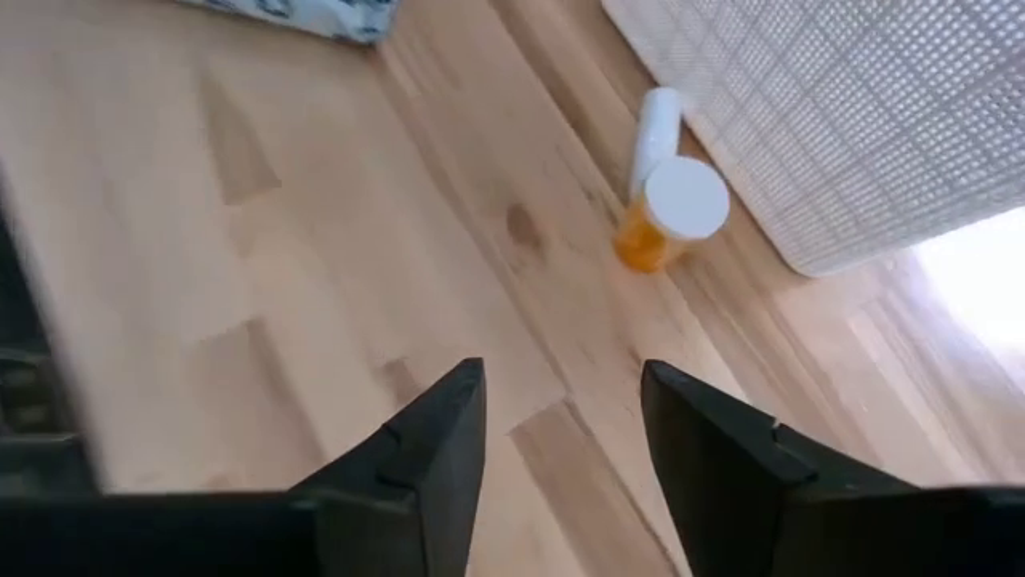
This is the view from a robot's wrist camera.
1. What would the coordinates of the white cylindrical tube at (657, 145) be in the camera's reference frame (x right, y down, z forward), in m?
[0.085, -0.091, 0.325]
